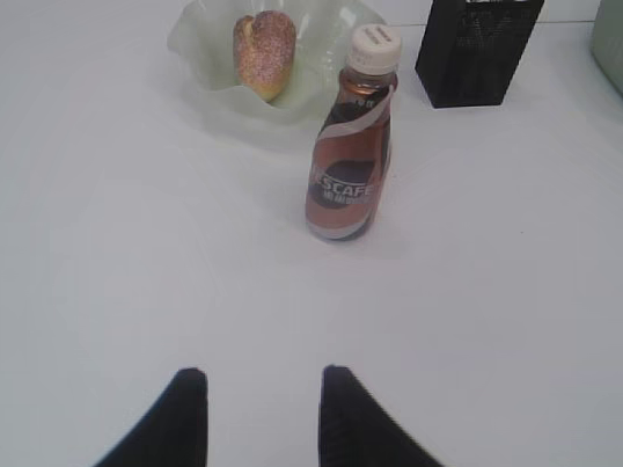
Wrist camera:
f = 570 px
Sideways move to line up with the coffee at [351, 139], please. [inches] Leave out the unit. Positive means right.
+2.5
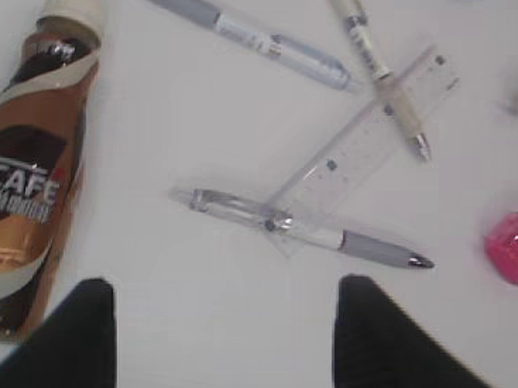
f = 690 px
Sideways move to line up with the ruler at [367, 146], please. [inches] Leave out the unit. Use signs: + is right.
+3.2
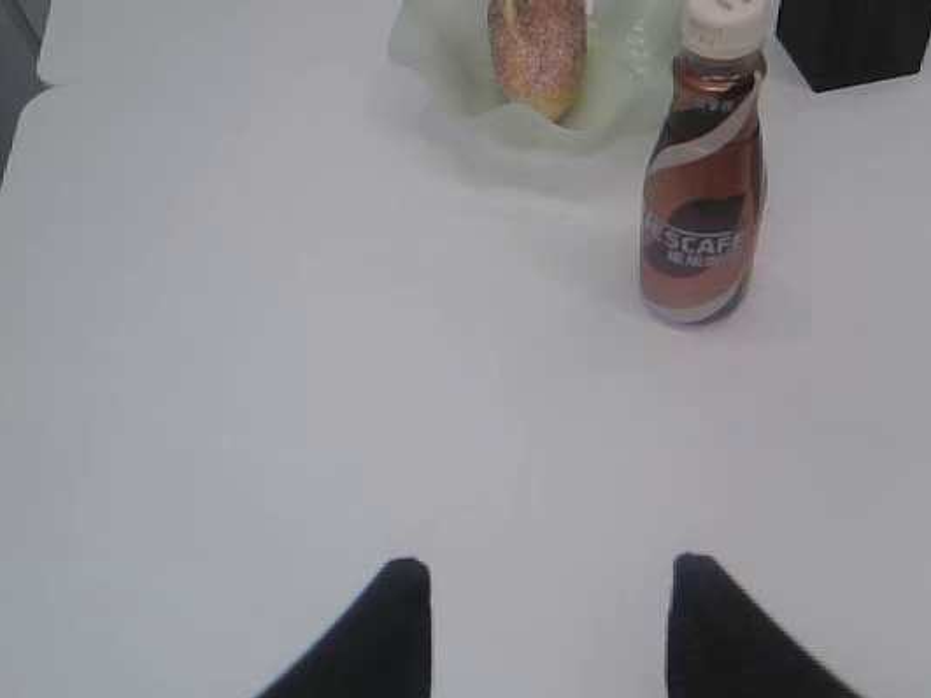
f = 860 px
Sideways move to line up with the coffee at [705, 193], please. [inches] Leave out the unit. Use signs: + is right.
+2.9
